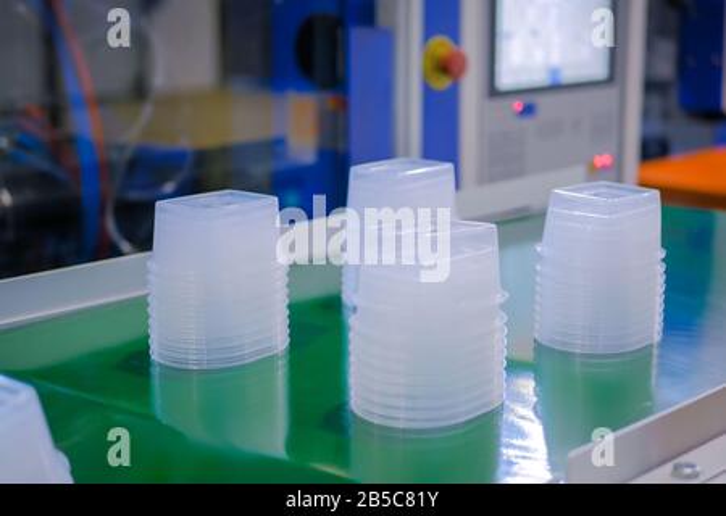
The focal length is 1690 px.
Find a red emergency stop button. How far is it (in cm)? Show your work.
Position in the image: (442, 63)
Edge pixels: (442, 36), (442, 89)
Size in the image = 89 - 36 = 53 px
Actual size ~ 6.0 cm
Depth = focal length * actual size / size in the image = 1690 * 6.0 / 53 = 191.3 cm
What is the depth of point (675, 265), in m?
1.62
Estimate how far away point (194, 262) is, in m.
1.27
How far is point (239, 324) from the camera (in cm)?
128.2
